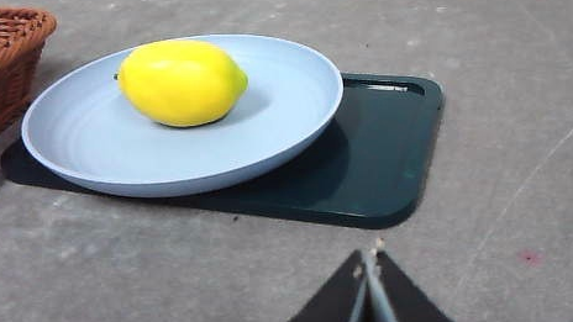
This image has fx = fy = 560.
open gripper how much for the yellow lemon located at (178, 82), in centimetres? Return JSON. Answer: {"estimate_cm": 6}
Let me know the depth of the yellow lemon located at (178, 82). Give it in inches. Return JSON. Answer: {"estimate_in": 13}
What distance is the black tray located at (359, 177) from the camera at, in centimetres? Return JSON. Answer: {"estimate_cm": 33}
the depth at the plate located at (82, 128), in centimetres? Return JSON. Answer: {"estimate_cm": 37}
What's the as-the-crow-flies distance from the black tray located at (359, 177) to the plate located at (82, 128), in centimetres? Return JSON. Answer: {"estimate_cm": 19}
